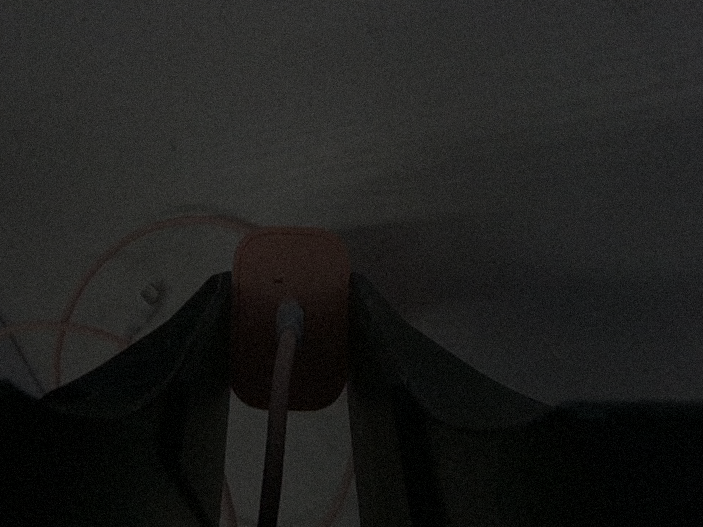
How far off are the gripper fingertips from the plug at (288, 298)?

1.2 cm

